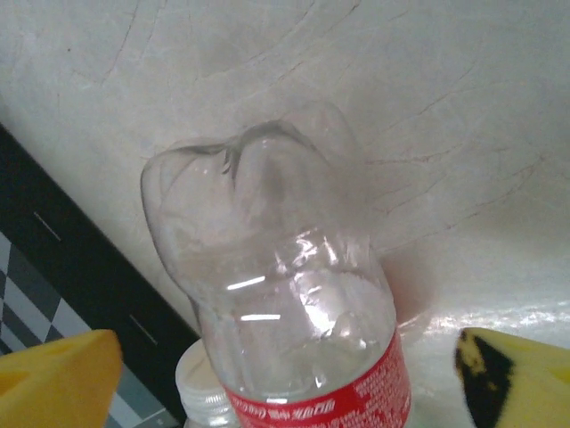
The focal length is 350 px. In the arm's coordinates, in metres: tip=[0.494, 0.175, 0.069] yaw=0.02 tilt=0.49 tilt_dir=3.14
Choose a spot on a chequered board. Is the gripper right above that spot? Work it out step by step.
Chequered board: at (36, 316)
Spot straight below the gripper: (286, 347)
Gap right in the picture ≈ -0.183 m
Gap up in the picture ≈ -0.075 m, ignoring height (the point only appears above the landing spot because of the viewpoint)
Picture right, in the arm's axes = (cos(yaw), sin(yaw)) = (cos(0.02), sin(0.02)) = (1.000, 0.020)
Picture up, in the arm's axes = (-sin(yaw), cos(yaw)) = (-0.020, 1.000)
Move = gap right · picture right + gap up · picture up = -0.183 · (1.000, 0.020) + (-0.075) · (-0.020, 1.000) = (-0.181, -0.079) m
Target = tip + move = (0.494, 0.175) + (-0.181, -0.079) = (0.313, 0.096) m
Length of the move = √((-0.181)² + (-0.079)²) = 0.197 m
Lined up (within 0.02 m)? 0.197 ≥ 0.02, so no
